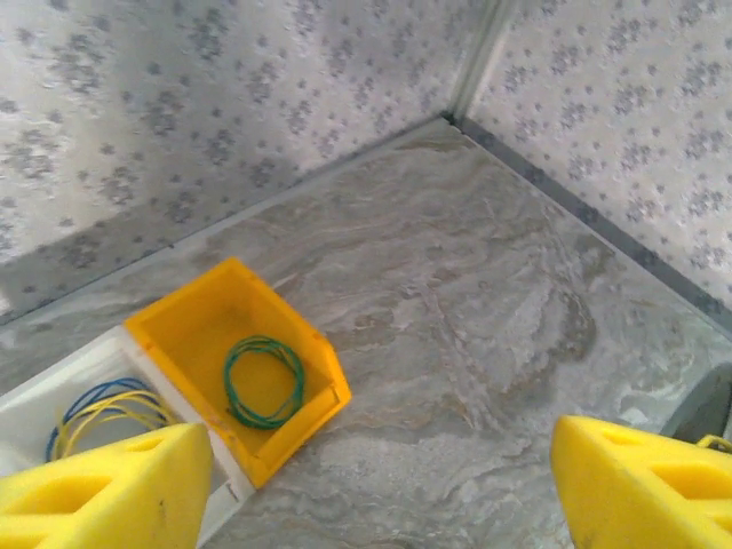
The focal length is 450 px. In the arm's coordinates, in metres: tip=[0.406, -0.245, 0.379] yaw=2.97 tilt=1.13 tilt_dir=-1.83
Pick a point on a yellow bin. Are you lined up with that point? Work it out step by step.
Yellow bin: pixel (195, 326)
Going straight down, the gripper lands: below the image
Offset right in the image ≈ -0.127 m
Offset up in the image ≈ 0.209 m
Image right, in the arm's axes = (cos(yaw), sin(yaw)) = (cos(2.97), sin(2.97)) = (-0.985, 0.171)
Image up, in the arm's axes = (-sin(yaw), cos(yaw)) = (-0.171, -0.985)
Move = offset right × image right + offset up × image up = -0.127 × (-0.985, 0.171) + 0.209 × (-0.171, -0.985) = (0.089, -0.228) m
Target = tip + move = (0.406, -0.245) + (0.089, -0.228) = (0.495, -0.473) m
Distance to move = √(0.089² + (-0.228)²) = 0.245 m
Lined up (within 0.02 m)? 0.245 ≥ 0.02, so no
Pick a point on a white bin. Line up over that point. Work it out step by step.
White bin: pixel (25, 426)
Going straight down, the gripper lands: below the image
Offset right in the image ≈ -0.224 m
Offset up in the image ≈ 0.091 m
Image right, in the arm's axes = (cos(yaw), sin(yaw)) = (cos(2.97), sin(2.97)) = (-0.985, 0.171)
Image up, in the arm's axes = (-sin(yaw), cos(yaw)) = (-0.171, -0.985)
Move = offset right × image right + offset up × image up = -0.224 × (-0.985, 0.171) + 0.091 × (-0.171, -0.985) = (0.205, -0.128) m
Target = tip + move = (0.406, -0.245) + (0.205, -0.128) = (0.611, -0.373) m
Distance to move = √(0.205² + (-0.128)²) = 0.242 m
Lined up before moving (within 0.02 m)? 0.242 ≥ 0.02, so no
